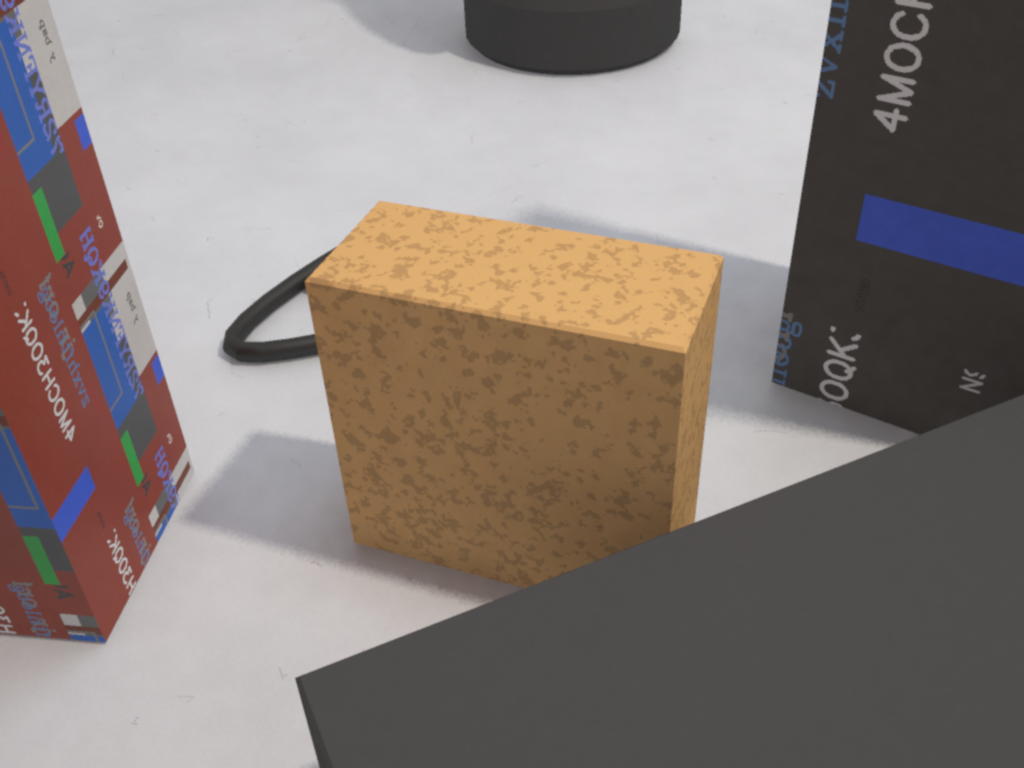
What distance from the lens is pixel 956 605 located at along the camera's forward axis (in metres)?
0.186

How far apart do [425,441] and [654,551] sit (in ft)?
0.200

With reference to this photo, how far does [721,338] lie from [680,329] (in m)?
0.136

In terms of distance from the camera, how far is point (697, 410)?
0.744ft

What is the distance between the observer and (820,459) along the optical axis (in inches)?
11.21

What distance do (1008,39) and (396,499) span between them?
16.9 centimetres

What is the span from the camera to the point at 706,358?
0.224 m

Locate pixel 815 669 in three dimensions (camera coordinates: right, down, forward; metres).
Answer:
(0.051, 0.048, 0.176)

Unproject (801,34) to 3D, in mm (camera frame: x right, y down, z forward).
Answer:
(144, -173, 520)

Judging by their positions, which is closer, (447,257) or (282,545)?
(447,257)

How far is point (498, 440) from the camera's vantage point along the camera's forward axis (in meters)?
0.224

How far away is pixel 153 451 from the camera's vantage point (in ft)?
0.862

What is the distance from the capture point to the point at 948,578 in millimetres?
190

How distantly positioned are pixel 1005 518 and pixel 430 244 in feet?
0.417

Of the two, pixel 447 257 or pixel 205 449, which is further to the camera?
pixel 205 449

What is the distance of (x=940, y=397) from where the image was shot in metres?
0.280

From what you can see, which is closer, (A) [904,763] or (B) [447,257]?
(A) [904,763]
